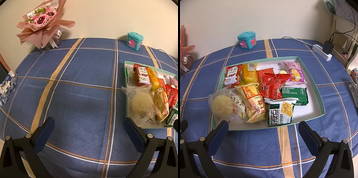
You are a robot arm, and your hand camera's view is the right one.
**Question:** Find the depth of the blue plaid tablecloth seen at <258, 148>. I need it in millimeters. Just the number.
**Answer:** 158

**Question:** Checking: how far is the shallow green tray seen at <316, 93> from my camera right now, in millimeters? Just the number.
**Answer:** 214

**Question:** how far is it the blue plaid tablecloth seen at <258, 148> to the pale round bun seen at <221, 105>
I need it in millimeters. Just the number.
**Answer:** 131

**Question:** What is the distance between the camera and the pale round bun seen at <221, 105>, in millimeters? Just the number.
**Answer:** 168

**Question:** What's the camera depth reading for the red wrapper seen at <274, 87>, in millimeters? Just the number.
**Answer:** 186

**Question:** Quick one: depth of the teal toy house seen at <247, 40>, in millimeters? Just the number.
**Answer:** 355

**Question:** Guess how far the spot at <254, 72> is from the lens. I need it in millimeters. Just the number.
**Answer:** 236

**Question:** How far is the spot at <277, 111> from me, looking through this camera, in millimeters? Just the number.
**Answer:** 162

